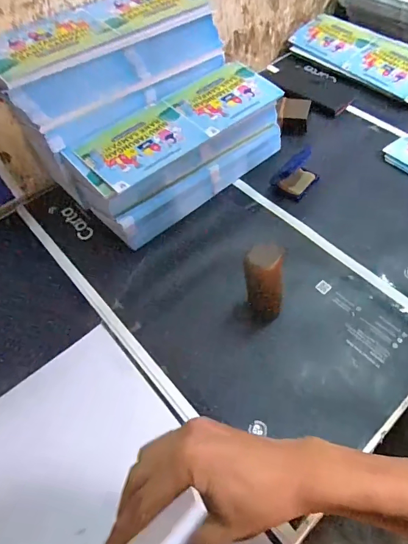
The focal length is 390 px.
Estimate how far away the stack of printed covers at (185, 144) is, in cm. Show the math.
Opposite edges: (83, 205), (283, 92)
Actual span ≈ 36.4 cm
Span in pixels = √((283 - 83)² + (205 - 92)²) = 230 px
Distance from the camera = focal length × actual span / span in pixels = 390 × 36.4 / 230 = 61.7 cm
